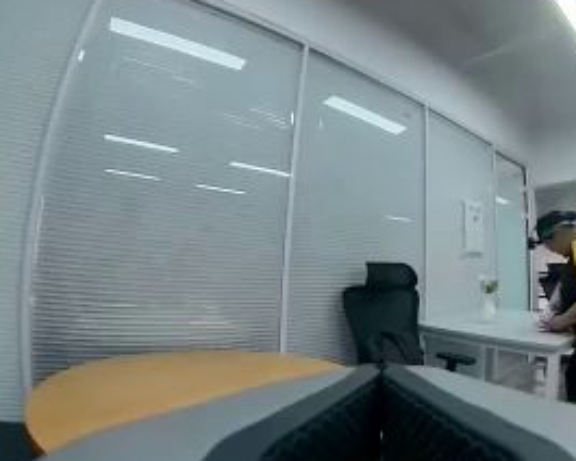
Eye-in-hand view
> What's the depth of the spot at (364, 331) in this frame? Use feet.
5.4 feet
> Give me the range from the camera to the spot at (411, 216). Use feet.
6.8 feet
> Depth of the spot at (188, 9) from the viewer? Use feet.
4.8 feet
